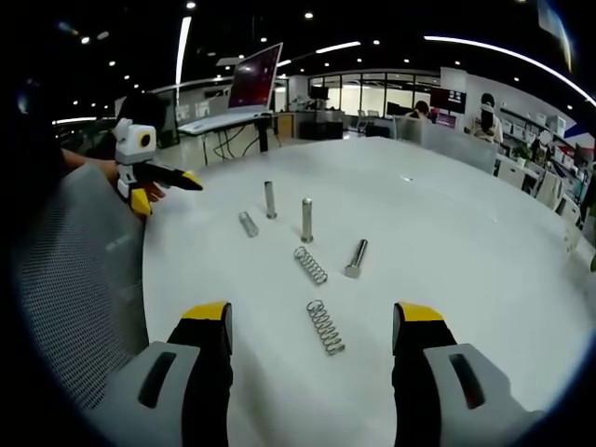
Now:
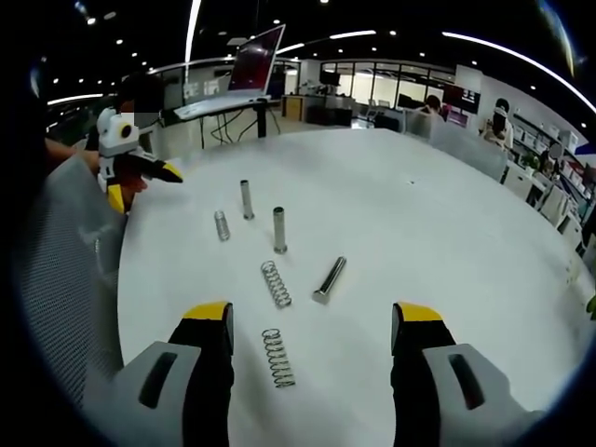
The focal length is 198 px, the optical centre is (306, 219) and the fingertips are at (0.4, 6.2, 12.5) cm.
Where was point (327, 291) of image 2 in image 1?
[357, 264]
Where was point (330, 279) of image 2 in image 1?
[357, 255]
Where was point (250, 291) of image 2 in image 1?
[284, 276]
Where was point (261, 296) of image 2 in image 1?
[297, 278]
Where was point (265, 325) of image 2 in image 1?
[308, 300]
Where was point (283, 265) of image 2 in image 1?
[313, 251]
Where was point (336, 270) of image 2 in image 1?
[361, 249]
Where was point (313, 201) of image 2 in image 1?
[327, 200]
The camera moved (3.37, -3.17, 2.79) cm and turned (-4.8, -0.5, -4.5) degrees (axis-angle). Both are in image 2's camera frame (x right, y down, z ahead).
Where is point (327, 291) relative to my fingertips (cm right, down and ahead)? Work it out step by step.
In image 1: (357, 264)
Lens distortion: small
Without the rotation = (357, 264) rotated by (4.8, 0.5, 4.5) degrees = (355, 251)
Parallax in y = 251 - 291 = -40 px
Pixels from centre = 251 - 219 = 32 px
Depth = (focal length * move down - pixels from centre * move ahead) / parallax = (198 * (-3.17) - 32 * 2.79) / (-40) = (-627.66 - 89.28) / (-40) = -716.94 / (-40) = 17.9 cm
Right of the camera: about 2.0 cm
Down from the camera: about 6.8 cm
From the fingertips = (right, down, depth) - fingertips = (2.0, 6.8, 17.9) - (0.4, 6.2, 12.5) = (1.6, 0.6, 5.4) cm
Between the fingers? no
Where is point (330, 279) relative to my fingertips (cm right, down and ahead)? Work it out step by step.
In image 1: (357, 255)
Lens distortion: small
Without the rotation = (357, 255) rotated by (4.8, 0.5, 4.5) degrees = (356, 242)
Parallax in y = 242 - 279 = -37 px
Pixels from centre = 242 - 219 = 23 px
Depth = (focal length * move down - pixels from centre * move ahead) / parallax = (198 * (-3.17) - 23 * 2.79) / (-37) = (-627.66 - 64.17) / (-37) = -691.83 / (-37) = 18.7 cm
Right of the camera: about 2.4 cm
Down from the camera: about 5.9 cm
From the fingertips = (right, down, depth) - fingertips = (2.4, 5.9, 18.7) - (0.4, 6.2, 12.5) = (2.0, -0.3, 6.2) cm
Between the fingers? no
